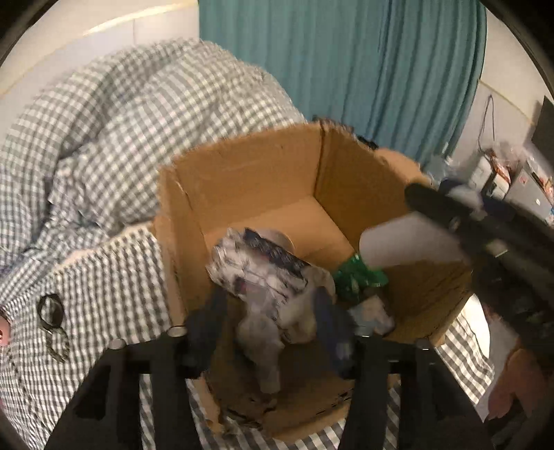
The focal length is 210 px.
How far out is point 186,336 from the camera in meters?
0.077

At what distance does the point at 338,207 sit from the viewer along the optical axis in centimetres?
32.2

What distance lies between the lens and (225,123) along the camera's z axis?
332 mm

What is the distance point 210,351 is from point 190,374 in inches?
0.64

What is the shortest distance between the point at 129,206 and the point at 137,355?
0.302 m

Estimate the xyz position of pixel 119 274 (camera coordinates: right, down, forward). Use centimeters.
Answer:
(-25.3, 6.4, 29.4)

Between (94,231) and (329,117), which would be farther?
(329,117)

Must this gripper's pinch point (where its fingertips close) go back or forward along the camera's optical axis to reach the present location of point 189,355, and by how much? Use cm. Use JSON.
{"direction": "back", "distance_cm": 6.0}

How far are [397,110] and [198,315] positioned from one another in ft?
7.255

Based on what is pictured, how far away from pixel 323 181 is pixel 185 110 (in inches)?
9.98

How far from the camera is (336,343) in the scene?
2.94 inches

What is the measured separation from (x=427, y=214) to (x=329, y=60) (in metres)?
1.773

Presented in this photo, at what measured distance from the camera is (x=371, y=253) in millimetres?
140

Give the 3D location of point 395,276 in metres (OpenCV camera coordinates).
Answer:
(0.168, 0.051, 0.244)

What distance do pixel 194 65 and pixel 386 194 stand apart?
39.3 cm

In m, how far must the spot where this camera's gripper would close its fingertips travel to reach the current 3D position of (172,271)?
0.071

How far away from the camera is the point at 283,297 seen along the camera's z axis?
8.43 inches

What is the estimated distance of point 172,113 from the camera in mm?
270

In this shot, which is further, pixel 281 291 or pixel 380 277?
pixel 380 277

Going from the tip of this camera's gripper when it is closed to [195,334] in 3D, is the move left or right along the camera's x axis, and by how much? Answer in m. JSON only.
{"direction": "left", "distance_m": 0.030}

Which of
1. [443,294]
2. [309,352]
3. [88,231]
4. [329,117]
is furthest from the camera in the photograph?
[329,117]

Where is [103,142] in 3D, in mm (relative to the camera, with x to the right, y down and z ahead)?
(-263, -150, 237)

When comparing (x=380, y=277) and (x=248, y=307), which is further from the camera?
(x=380, y=277)

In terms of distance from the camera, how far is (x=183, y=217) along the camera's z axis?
0.735 ft

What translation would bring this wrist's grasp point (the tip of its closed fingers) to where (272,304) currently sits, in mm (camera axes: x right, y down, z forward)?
(4, 34, 83)

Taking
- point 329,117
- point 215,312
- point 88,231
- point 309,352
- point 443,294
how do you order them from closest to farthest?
point 215,312 → point 443,294 → point 309,352 → point 88,231 → point 329,117

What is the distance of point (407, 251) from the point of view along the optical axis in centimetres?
11.2
